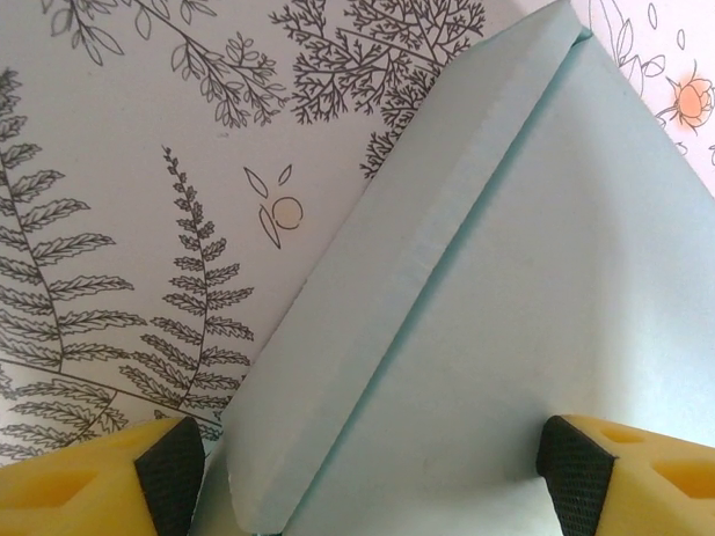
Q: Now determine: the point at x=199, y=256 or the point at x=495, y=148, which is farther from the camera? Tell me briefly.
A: The point at x=199, y=256, I'd say.
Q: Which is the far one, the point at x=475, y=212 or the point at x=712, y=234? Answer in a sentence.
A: The point at x=712, y=234 is the farther one.
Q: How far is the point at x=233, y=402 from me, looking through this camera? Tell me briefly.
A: 10.2 cm from the camera.
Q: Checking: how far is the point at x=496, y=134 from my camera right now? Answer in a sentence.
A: I'd estimate 7.5 cm.
